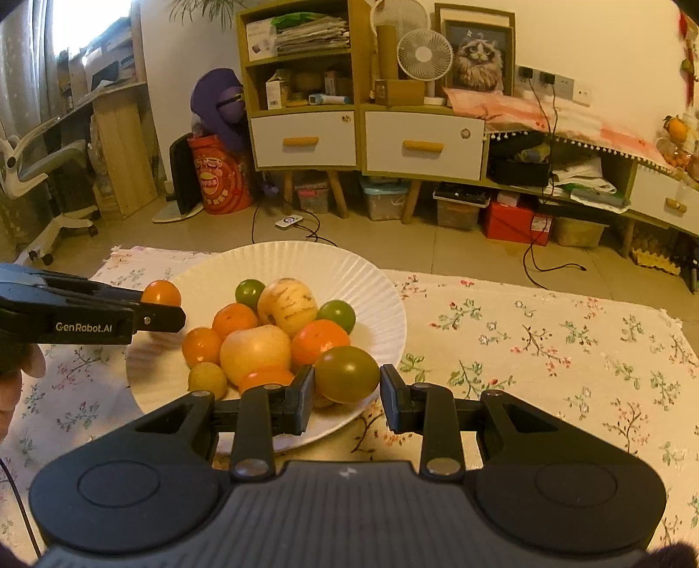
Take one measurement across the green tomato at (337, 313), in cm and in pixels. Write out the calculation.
Physical span: about 2.6 cm
Edge pixels: (322, 306), (355, 321)
Apparent span = sqrt((355 - 322)^2 + (321 - 306)^2) = 36 px
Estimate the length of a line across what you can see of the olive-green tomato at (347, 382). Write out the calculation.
Physical span: about 2.5 cm
Edge pixels: (347, 346), (347, 403)
Apparent span = 403 - 346 = 57 px
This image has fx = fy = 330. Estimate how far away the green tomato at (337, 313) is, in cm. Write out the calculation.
Depth = focal length * physical span / apparent span = 330 * 2.6 / 36 = 23.8 cm
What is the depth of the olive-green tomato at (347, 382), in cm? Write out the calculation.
Depth = focal length * physical span / apparent span = 330 * 2.5 / 57 = 14.5 cm
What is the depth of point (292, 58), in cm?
79.8
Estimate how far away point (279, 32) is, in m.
0.75
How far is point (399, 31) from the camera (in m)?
0.80
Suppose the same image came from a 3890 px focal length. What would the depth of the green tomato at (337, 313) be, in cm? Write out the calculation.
Depth = focal length * physical span / apparent span = 3890 * 2.6 / 36 = 280.9 cm
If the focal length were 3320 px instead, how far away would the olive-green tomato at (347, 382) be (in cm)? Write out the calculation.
Depth = focal length * physical span / apparent span = 3320 * 2.5 / 57 = 145.6 cm
